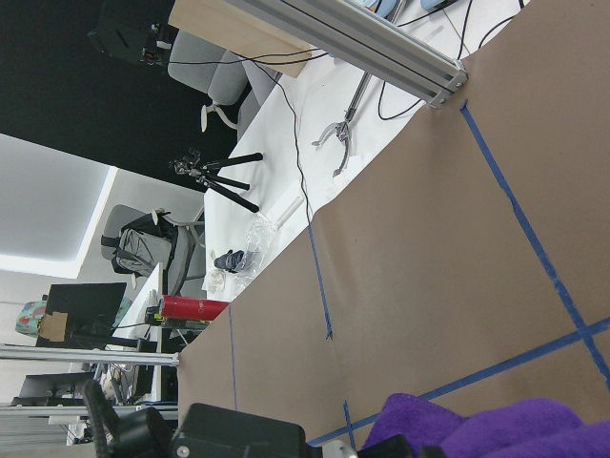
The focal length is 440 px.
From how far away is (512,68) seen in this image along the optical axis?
1.903ft

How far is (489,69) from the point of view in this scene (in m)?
0.61

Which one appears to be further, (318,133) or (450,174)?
(318,133)

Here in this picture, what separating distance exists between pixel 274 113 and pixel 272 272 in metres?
0.62

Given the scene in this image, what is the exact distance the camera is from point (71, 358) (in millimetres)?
1254

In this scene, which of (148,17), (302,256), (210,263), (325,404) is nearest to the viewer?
(325,404)

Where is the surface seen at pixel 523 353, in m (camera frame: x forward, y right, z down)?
(0.497, 0.246, 0.142)

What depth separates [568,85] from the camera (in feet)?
1.68

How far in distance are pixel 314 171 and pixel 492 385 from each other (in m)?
0.74

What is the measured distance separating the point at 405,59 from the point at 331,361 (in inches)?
20.08

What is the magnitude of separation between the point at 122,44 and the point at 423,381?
1.11 m

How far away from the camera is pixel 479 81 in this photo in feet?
2.04

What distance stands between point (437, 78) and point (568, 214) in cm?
26.0

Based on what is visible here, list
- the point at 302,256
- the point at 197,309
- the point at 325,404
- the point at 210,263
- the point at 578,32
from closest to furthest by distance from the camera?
the point at 578,32 < the point at 325,404 < the point at 302,256 < the point at 197,309 < the point at 210,263

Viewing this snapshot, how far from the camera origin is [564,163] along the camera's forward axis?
19.62 inches

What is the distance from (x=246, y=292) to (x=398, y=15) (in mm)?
737

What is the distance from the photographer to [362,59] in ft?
1.88

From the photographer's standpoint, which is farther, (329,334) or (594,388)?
(329,334)

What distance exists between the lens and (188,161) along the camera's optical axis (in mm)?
1361

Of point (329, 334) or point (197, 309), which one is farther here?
point (197, 309)

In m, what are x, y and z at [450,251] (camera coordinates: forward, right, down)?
(0.610, 0.200, 0.033)

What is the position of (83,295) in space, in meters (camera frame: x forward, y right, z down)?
(2.068, -1.046, 0.318)

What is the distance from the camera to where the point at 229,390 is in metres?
1.10
